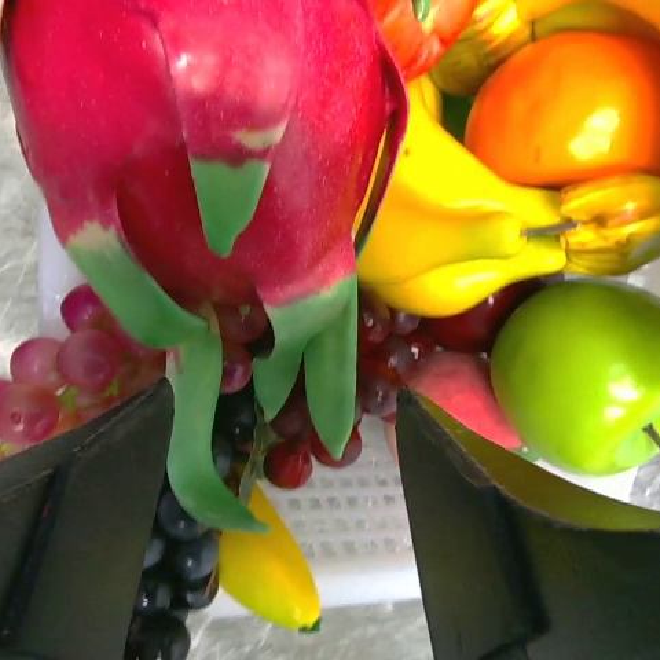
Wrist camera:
Which half of the photo would a careless crop have to discard to lose the green apple, right or left?
a) left
b) right
b

If they were matching objects, which would take up fewer pixels in this wrist-camera shot, the green apple or the dragon fruit at pixel (211, 123)?
a) the dragon fruit
b) the green apple
b

If a point cloud filter discards everything beyond a cutoff distance, which of the green apple or the dragon fruit at pixel (211, 123) could survive while the other is cut?
a) the green apple
b) the dragon fruit
b

Which half of the frame is the better place to drop a tool that must not touch the green apple, left or right?
a) left
b) right
a

Trading the positions of the dragon fruit at pixel (211, 123) and the grapes at pixel (74, 365), which of them, the dragon fruit at pixel (211, 123) or the grapes at pixel (74, 365), moves to the left?
a) the dragon fruit
b) the grapes
a

Calling sorted(objects, key=lambda o: o.y) on pixel coordinates with y pointing down, which is last, the green apple or the dragon fruit at pixel (211, 123)?
a) the dragon fruit
b) the green apple
b

